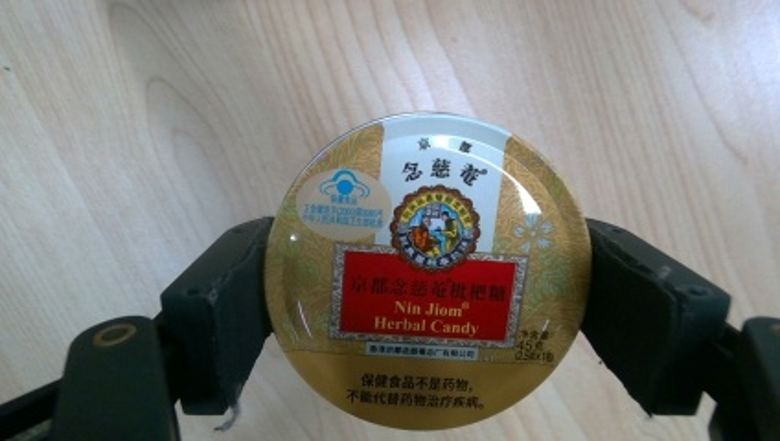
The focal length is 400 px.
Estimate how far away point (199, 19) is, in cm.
15.2
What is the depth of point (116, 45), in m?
0.15
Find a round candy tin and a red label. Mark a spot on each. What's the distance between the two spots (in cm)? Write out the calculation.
Round candy tin: at (429, 256), depth ≈ 7.2 cm
Red label: at (401, 300), depth ≈ 7.3 cm
Offset in the image plane ≈ 1.0 cm
Depth offset = 7.3 - 7.2 = 0.1 cm
Straight-line distance = sqrt(offset in the image plane^2 + depth offset^2) = sqrt(1.0^2 + 0.1^2) = 1.0 cm
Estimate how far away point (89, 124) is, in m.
0.15
